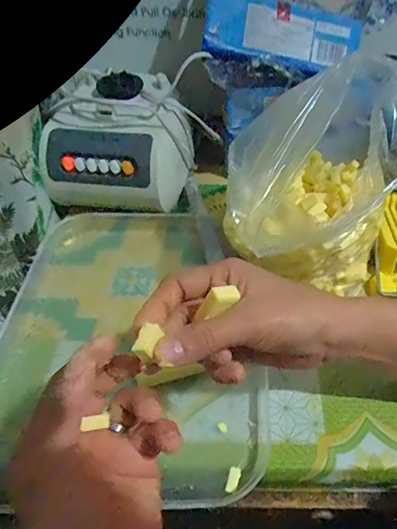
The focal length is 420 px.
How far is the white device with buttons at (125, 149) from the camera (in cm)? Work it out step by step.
Edges: (39, 141), (193, 141)
Actual span ≈ 18.7 cm
Span in the image = 193 - 39 = 154 px
Depth = focal length × actual span / span in the image = 420 × 18.7 / 154 = 51.0 cm
